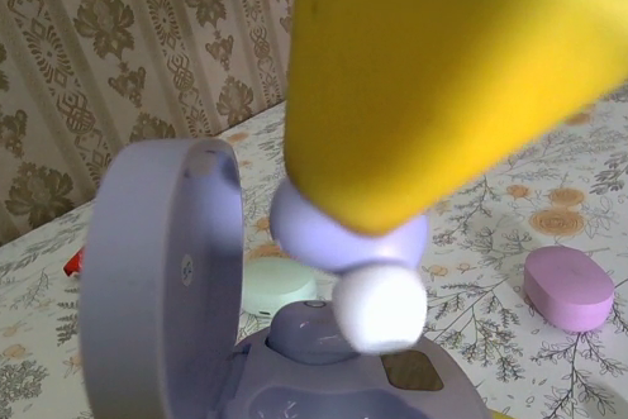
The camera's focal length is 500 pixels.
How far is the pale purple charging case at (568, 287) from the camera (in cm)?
29.0
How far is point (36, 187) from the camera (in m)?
0.505
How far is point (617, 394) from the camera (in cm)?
24.6
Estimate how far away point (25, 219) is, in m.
0.505
